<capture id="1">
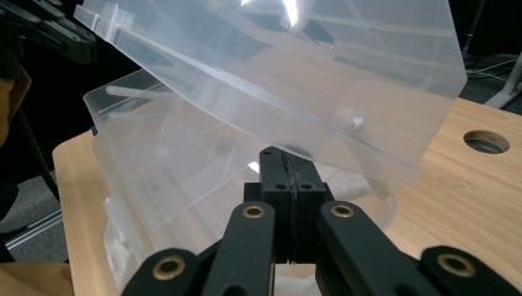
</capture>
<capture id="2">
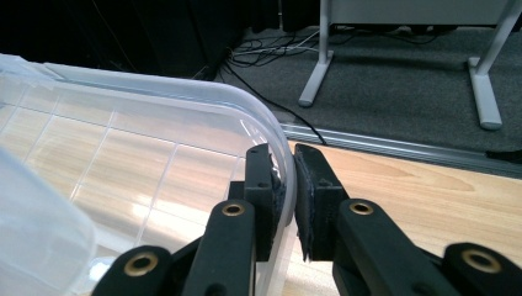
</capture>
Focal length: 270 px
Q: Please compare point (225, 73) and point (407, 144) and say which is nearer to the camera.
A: Point (407, 144) is in front.
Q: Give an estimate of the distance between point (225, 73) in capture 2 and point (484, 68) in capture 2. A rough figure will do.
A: Around 135 cm, point to point.
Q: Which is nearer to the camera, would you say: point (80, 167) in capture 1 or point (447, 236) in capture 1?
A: Point (447, 236) in capture 1 is closer to the camera.
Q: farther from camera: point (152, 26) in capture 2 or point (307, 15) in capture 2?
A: Point (307, 15) in capture 2 is deeper.
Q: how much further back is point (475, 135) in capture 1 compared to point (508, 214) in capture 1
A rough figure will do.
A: Just about 10 cm.
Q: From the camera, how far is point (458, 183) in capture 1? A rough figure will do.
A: Point (458, 183) in capture 1 sits about 32 cm away.
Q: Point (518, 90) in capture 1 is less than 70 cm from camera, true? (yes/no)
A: no
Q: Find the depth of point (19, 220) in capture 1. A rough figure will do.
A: That's 126 cm.
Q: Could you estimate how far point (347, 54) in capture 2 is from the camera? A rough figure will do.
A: About 162 cm.
